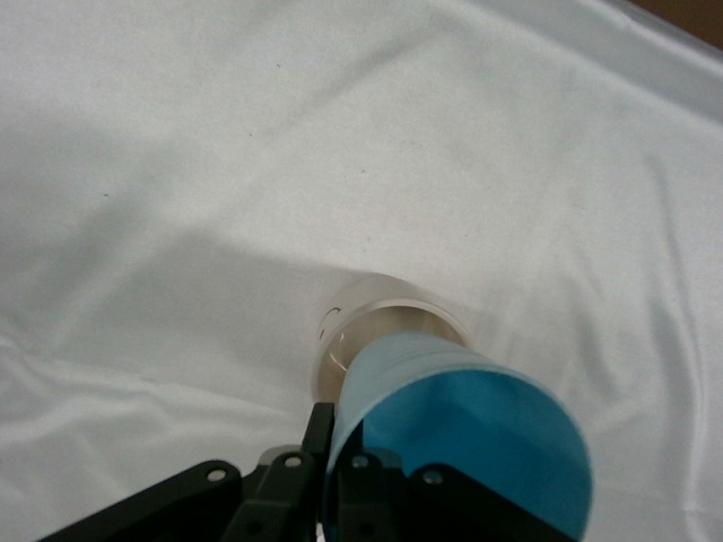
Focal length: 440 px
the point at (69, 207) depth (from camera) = 28.5 cm.
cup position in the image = (462, 440)
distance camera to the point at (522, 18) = 29.0 cm.
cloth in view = 1.
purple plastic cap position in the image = Not in the image.
